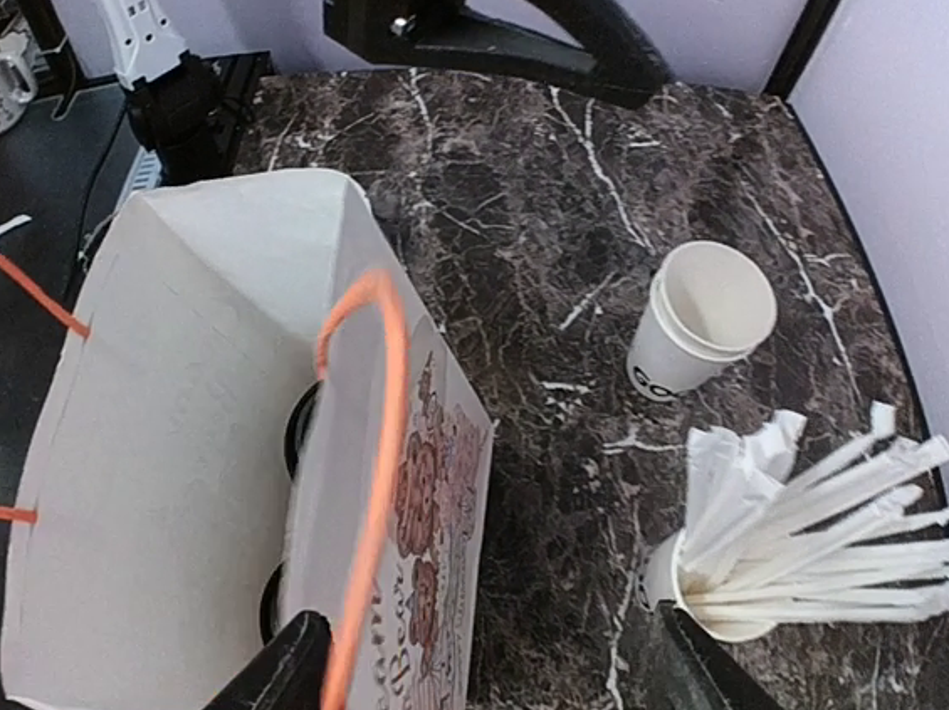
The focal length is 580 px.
axial distance tip to the paper bag seen at (x=157, y=482):
4.2 inches
the paper bag seen at (x=157, y=482) left or right of hand:
left
